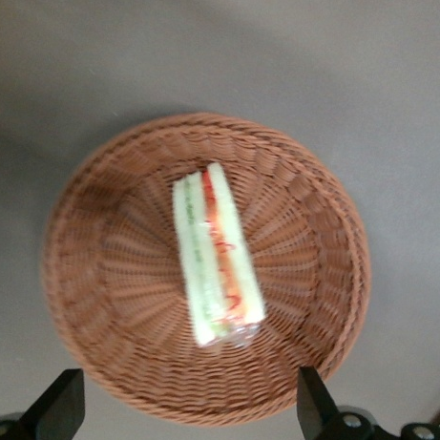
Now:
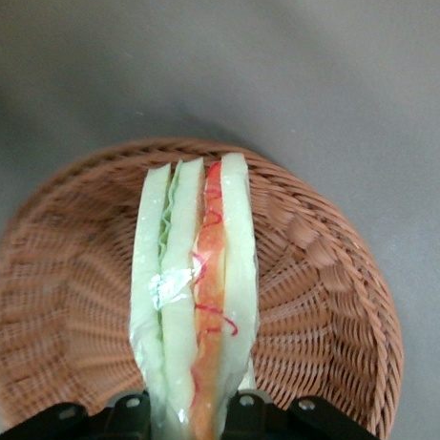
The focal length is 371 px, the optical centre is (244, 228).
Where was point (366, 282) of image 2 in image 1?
[320, 179]
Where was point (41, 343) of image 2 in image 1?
[98, 314]
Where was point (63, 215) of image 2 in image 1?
[86, 208]
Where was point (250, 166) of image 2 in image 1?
[214, 123]
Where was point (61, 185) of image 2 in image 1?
[80, 183]
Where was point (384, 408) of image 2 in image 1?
[360, 264]
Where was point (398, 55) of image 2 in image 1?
[294, 11]
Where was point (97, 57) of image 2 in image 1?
[68, 80]
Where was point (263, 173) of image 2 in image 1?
[224, 125]
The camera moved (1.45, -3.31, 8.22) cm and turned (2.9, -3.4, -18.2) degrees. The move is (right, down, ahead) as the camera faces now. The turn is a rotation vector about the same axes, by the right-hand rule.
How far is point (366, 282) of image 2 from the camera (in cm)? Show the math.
Match in image 1: (320, 179)
Lens distortion: small
Corrected for the turn = (320, 179) rotated by (-2.9, 3.4, 18.2) degrees = (351, 227)
Disparity in y = 227 - 282 = -55 px
Pixels from centre = 227 - 228 = -1 px
Depth = (focal length * move down - pixels from centre * move ahead) / disparity = (371 * (-3.31) - (-1) * 8.22) / (-55) = (-1228.01 - (-8.22)) / (-55) = -1219.79 / (-55) = 22.2 cm
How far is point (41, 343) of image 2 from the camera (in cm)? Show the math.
Match in image 1: (98, 314)
Lens distortion: small
Corrected for the turn = (98, 314) rotated by (-2.9, 3.4, 18.2) degrees = (99, 285)
Disparity in x = 99 - 41 = 58 px
Pixels from centre = 99 - 244 = -145 px
Depth = (focal length * move right - pixels from centre * move ahead) / disparity = (371 * 1.45 - (-145) * 8.22) / 58 = (537.95 - (-1191.9)) / 58 = 1729.85 / 58 = 29.8 cm
